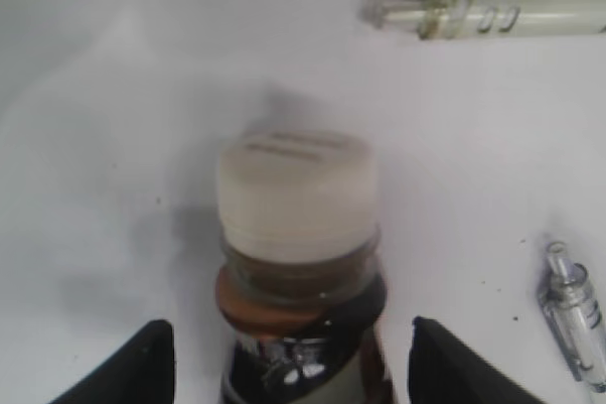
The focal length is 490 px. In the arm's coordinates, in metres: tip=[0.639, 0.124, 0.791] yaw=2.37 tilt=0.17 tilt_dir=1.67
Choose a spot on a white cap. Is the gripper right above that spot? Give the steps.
White cap: pixel (296, 191)
Where the gripper would land: (293, 356)
Gap right in the picture ≈ -0.001 m
Gap up in the picture ≈ 0.050 m
Picture right, in the arm's axes = (cos(yaw), sin(yaw)) = (cos(2.37), sin(2.37)) = (-0.717, 0.697)
Picture up, in the arm's axes = (-sin(yaw), cos(yaw)) = (-0.697, -0.717)
Move = gap right * picture right + gap up * picture up = -0.001 * (-0.717, 0.697) + 0.050 * (-0.697, -0.717) = (-0.034, -0.037) m
Goal = tip + move = (0.639, 0.124) + (-0.034, -0.037) = (0.605, 0.087) m
Distance to move = sqrt((-0.034)^2 + (-0.037)^2) = 0.050 m
Lined up (within 0.02 m)? 0.050 >= 0.02, so no
